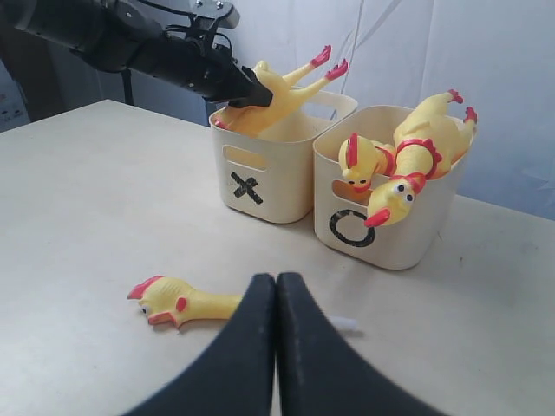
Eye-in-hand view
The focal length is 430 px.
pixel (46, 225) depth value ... 66 cm
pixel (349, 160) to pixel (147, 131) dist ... 69 cm
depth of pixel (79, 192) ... 74 cm
